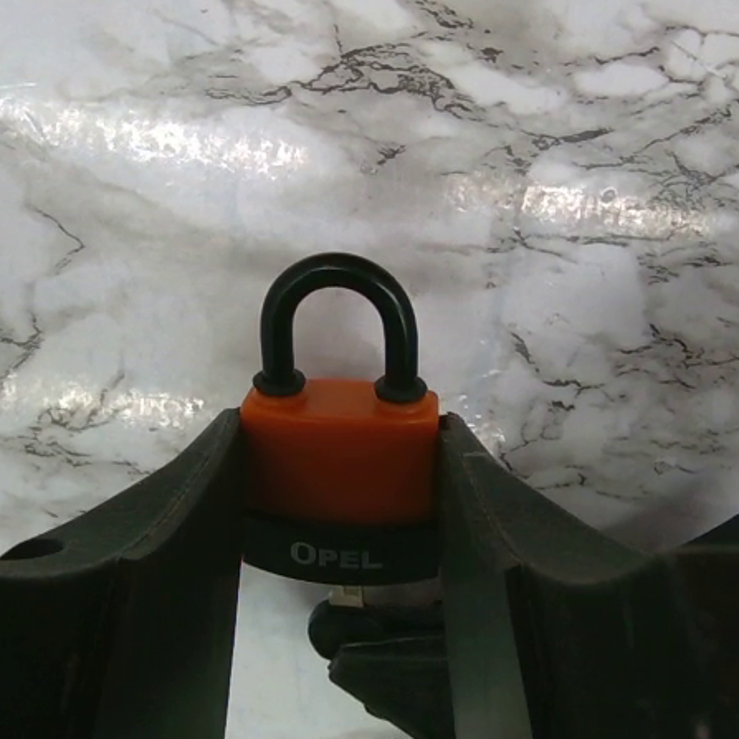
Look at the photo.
- Would the padlock go between two walls 2 cm apart?
- no
- How far from the camera would you say the padlock is?
- It's roughly 13.2 cm from the lens.
- From end to end, how long is the padlock?
- Maybe 6.8 cm.
